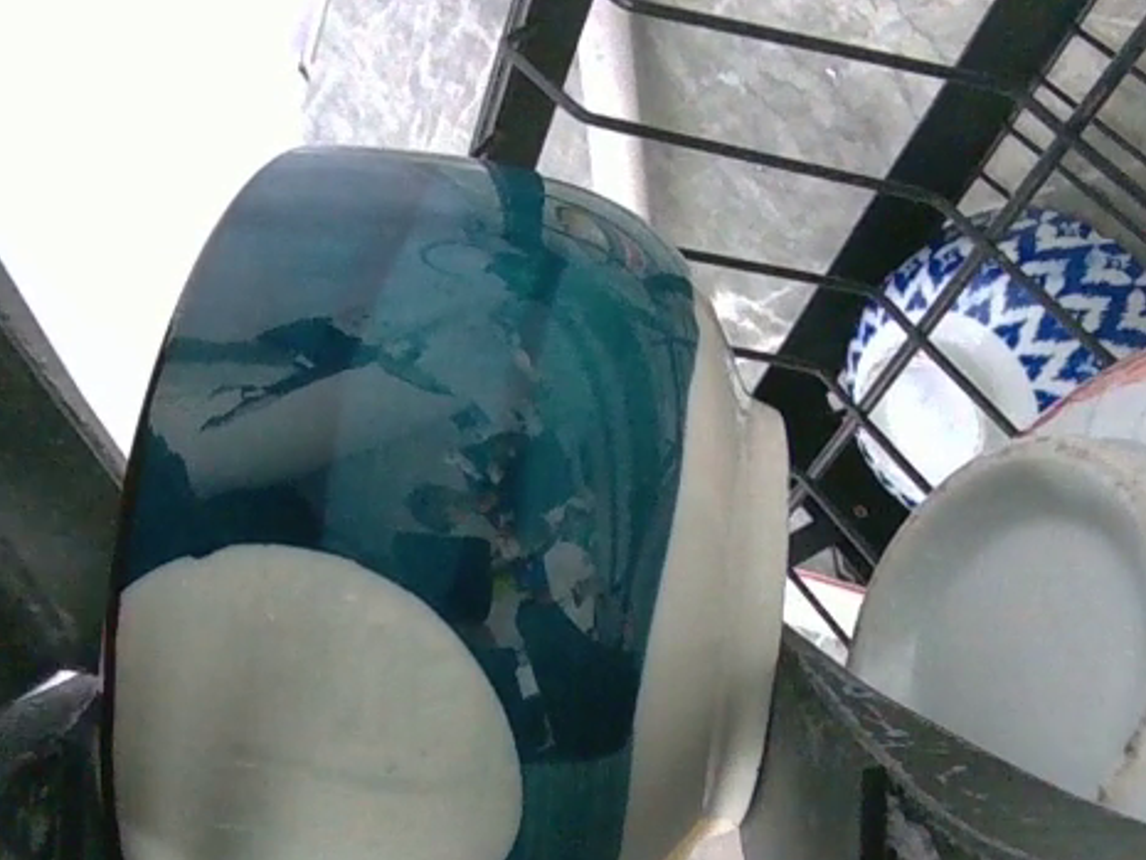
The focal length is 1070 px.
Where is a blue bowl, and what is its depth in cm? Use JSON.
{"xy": [439, 659], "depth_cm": 9.3}
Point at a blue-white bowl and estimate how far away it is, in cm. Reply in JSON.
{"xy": [1004, 338], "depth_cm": 32.5}
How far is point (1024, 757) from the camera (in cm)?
10.4
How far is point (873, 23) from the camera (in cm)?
40.4
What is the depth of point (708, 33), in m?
0.470
